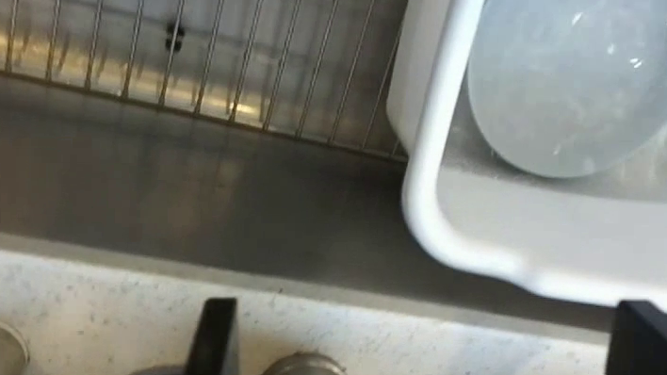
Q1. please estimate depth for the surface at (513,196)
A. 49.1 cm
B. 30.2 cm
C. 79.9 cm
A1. A. 49.1 cm

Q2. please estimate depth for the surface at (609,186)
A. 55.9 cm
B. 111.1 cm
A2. A. 55.9 cm

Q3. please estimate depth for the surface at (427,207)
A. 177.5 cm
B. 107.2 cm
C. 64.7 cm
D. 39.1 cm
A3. D. 39.1 cm

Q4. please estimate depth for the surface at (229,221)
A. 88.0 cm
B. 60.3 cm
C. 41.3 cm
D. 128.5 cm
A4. C. 41.3 cm

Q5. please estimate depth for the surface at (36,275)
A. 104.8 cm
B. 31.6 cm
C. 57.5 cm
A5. B. 31.6 cm

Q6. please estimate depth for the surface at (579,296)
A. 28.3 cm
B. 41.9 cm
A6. B. 41.9 cm

